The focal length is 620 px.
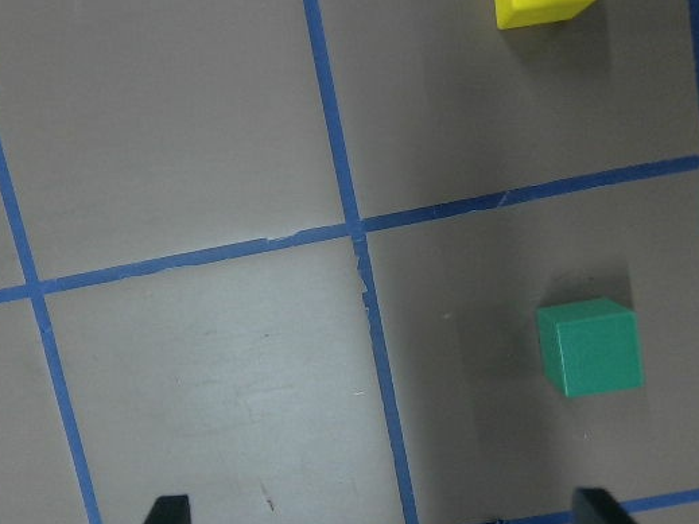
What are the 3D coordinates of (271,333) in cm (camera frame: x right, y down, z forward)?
(-5.6, 5.2, 44.8)

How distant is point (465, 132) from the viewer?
16.80 inches

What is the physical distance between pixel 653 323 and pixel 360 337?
0.204 m

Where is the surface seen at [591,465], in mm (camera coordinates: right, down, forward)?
(175, 147, 454)

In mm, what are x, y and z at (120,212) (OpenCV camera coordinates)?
(-163, -35, 440)

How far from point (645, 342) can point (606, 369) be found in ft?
0.217

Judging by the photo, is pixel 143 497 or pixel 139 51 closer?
pixel 139 51

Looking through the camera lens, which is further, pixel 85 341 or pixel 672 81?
pixel 85 341

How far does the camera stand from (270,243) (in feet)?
1.442

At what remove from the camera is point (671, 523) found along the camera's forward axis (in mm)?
458

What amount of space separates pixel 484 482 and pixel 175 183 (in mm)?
310

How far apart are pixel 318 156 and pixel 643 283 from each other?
240 mm

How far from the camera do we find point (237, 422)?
45.7 cm

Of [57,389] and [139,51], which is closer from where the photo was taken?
[139,51]

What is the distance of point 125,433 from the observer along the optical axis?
460 mm

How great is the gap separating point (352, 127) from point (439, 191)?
74 millimetres

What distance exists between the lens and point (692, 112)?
421mm

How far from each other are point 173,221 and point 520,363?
26.6 centimetres

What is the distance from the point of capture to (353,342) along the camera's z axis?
0.447 metres

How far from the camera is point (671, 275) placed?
435 mm

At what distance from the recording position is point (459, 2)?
0.416 m
